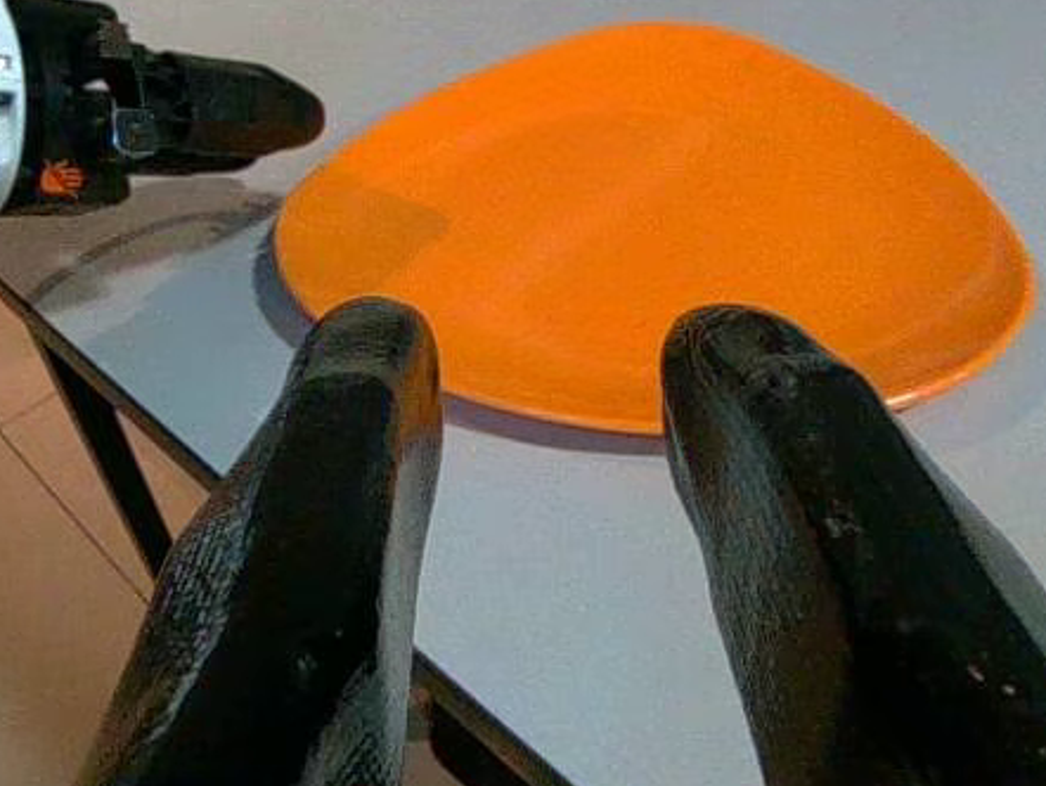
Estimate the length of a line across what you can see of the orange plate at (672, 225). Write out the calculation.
Physical size ≈ 22.0 cm
Endpoints: (280, 267), (984, 192)
Size in pixels = √((984 - 280)² + (267 - 192)²) = 708 px
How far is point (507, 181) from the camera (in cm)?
34.0
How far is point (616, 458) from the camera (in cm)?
23.7
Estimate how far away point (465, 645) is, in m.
0.201
